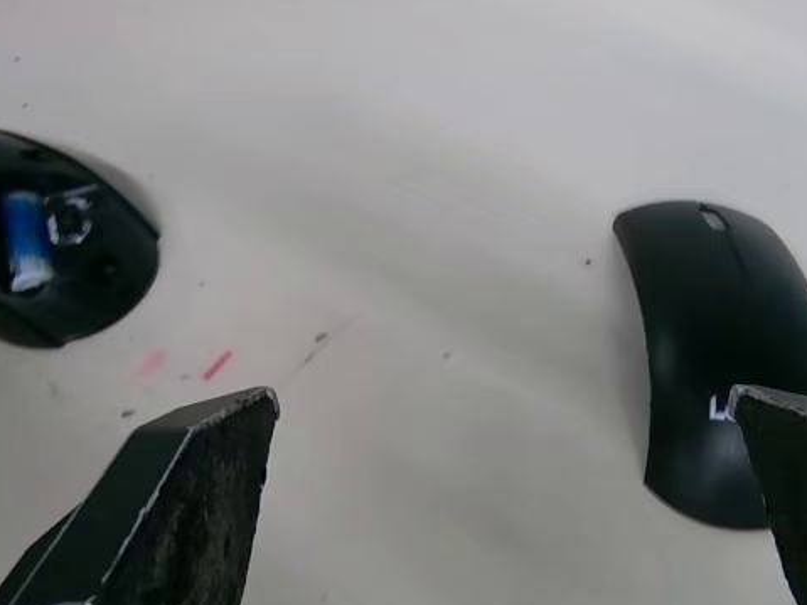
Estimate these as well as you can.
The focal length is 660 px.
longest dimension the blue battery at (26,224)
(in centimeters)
3.0 centimeters
